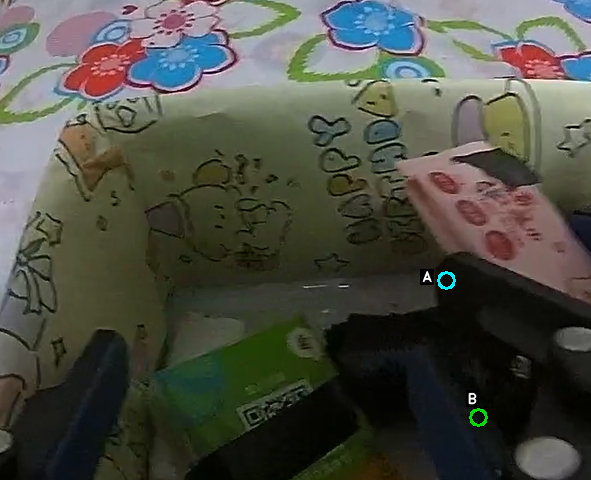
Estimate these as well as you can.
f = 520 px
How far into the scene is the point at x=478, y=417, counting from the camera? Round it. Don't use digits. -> eight centimetres
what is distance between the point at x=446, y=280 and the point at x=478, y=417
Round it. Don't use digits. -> four centimetres
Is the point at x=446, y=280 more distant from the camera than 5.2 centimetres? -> yes
